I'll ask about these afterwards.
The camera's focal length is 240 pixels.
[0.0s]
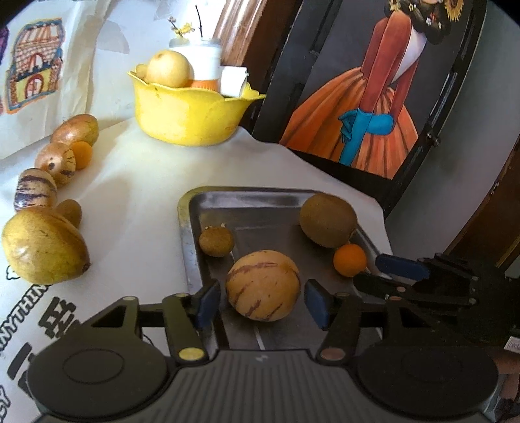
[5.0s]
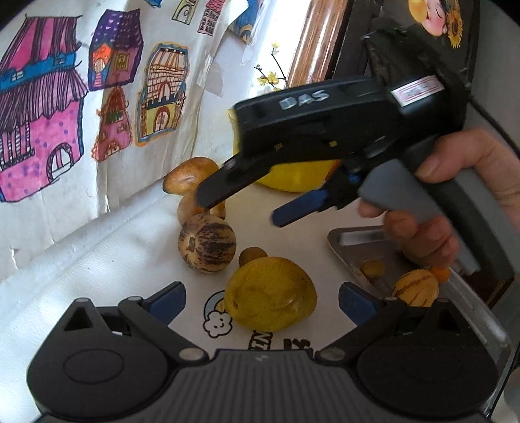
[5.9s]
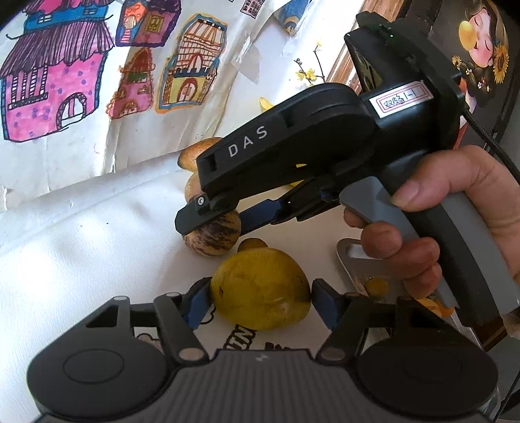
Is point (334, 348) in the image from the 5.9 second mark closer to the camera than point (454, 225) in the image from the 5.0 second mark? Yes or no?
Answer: Yes
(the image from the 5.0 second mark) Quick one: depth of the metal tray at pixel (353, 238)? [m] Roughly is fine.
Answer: 0.31 m
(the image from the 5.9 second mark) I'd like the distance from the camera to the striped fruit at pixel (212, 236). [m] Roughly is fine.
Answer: 0.17 m
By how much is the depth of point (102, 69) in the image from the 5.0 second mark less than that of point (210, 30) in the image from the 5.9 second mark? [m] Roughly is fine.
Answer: 0.06 m
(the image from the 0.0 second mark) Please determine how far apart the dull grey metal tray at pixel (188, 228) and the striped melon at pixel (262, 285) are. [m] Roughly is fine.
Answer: 0.09 m
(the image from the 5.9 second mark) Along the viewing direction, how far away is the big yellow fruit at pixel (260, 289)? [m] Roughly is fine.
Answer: 0.13 m
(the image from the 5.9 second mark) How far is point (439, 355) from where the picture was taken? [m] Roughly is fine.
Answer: 0.05 m
